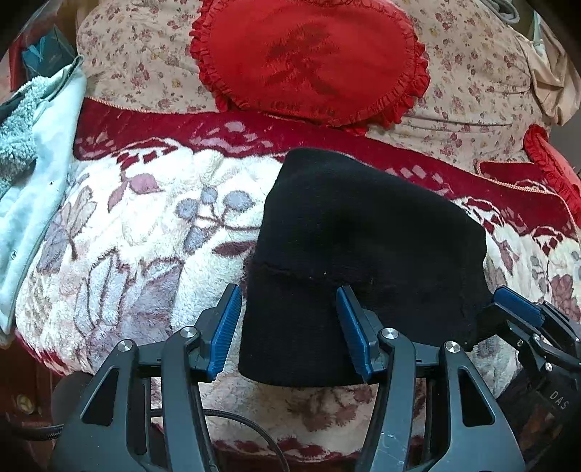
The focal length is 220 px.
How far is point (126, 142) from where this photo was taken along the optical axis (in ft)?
0.87

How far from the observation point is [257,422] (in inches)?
5.05

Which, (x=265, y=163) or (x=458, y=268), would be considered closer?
(x=458, y=268)

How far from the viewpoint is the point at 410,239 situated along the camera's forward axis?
0.14 meters

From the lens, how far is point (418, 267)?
140mm

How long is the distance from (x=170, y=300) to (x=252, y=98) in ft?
1.12

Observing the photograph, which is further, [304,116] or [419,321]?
[304,116]

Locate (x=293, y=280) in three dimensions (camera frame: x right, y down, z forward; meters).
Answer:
(0.003, 0.025, 0.124)

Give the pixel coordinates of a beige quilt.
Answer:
[145,65]

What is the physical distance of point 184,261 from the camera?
0.555 ft

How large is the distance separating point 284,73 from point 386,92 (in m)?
0.18

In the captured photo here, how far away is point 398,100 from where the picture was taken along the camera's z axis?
1.070 feet

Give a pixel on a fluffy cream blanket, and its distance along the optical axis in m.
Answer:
[138,232], 0.177 m

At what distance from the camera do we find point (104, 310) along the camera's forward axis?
0.14 metres

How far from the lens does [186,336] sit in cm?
7.4

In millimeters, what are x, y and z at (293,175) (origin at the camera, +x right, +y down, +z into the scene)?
(4, -42, 148)

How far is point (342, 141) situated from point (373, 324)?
0.27 meters

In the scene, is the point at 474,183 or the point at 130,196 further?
the point at 474,183

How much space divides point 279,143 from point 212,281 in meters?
0.19
